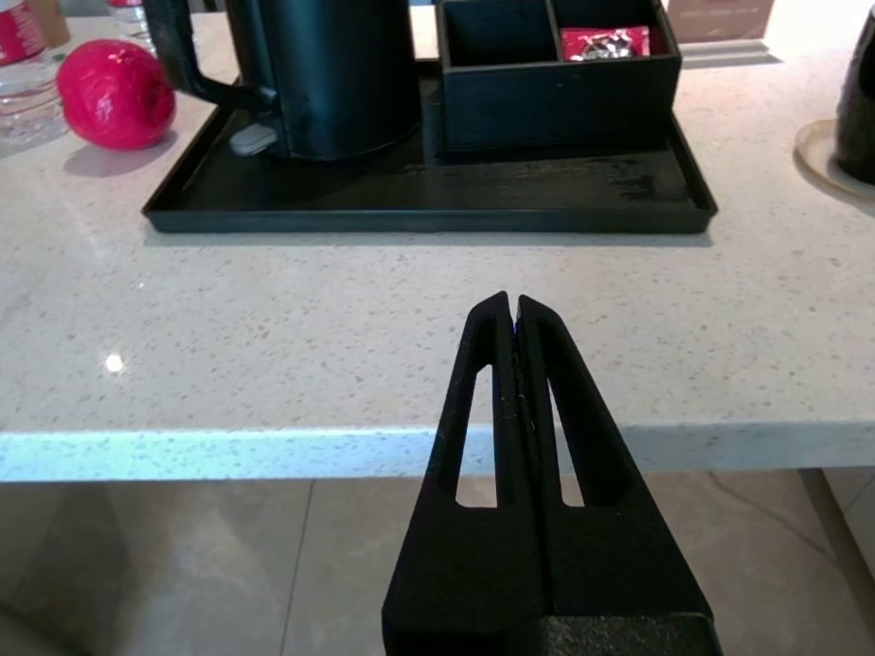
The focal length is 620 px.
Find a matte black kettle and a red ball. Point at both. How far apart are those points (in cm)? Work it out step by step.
Matte black kettle: at (327, 88), depth ≈ 40.7 cm
Red ball: at (120, 102), depth ≈ 43.1 cm
Offset in the image plane ≈ 15.2 cm
Depth offset = 43.1 - 40.7 = 2.4 cm
Total distance = sqrt(offset in the image plane^2 + depth offset^2) = sqrt(15.2^2 + 2.4^2) = 15.4 cm
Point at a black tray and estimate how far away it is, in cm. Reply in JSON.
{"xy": [637, 192], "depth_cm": 40.7}
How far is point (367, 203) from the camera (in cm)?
40.7
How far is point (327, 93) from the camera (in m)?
0.409
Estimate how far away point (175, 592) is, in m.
1.144
